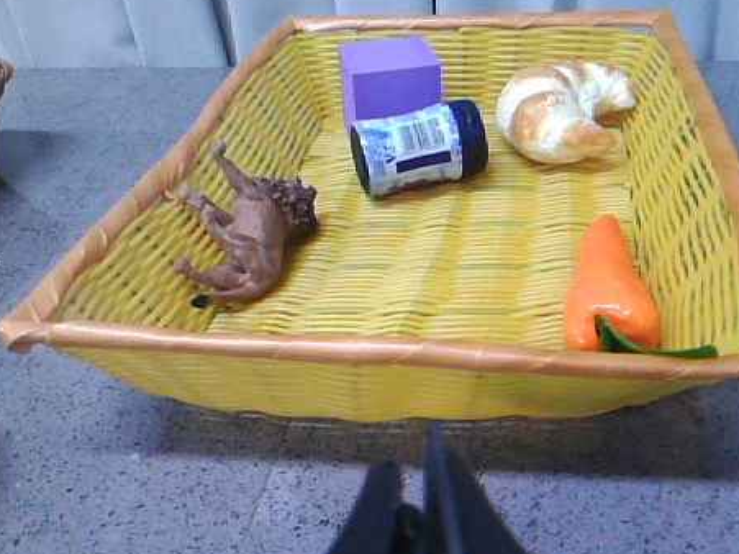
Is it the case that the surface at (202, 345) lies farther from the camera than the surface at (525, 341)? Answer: no
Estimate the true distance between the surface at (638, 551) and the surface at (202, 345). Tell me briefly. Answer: Roughly 176 mm.
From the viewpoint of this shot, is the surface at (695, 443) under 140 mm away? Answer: no
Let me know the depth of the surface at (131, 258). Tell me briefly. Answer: 386 mm from the camera.
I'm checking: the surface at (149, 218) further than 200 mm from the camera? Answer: yes
